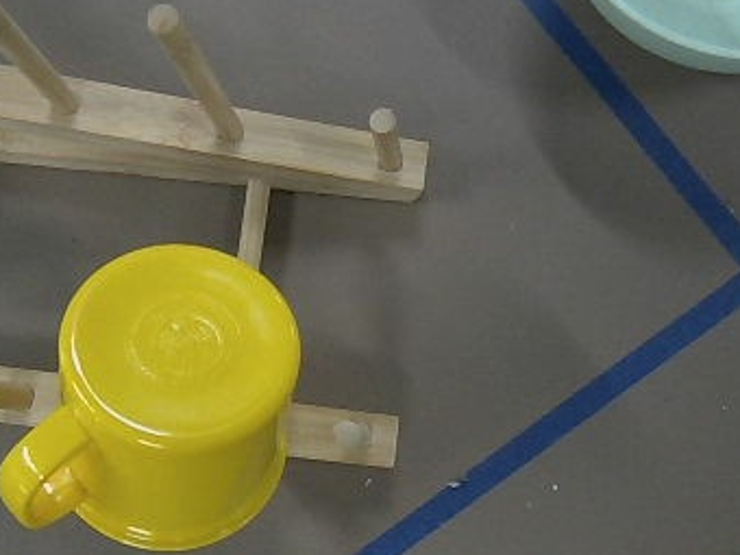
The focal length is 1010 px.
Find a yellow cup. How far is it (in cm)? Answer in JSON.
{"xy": [164, 442], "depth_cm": 26.3}
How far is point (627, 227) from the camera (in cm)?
37.2
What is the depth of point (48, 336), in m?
0.385
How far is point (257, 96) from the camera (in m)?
0.392
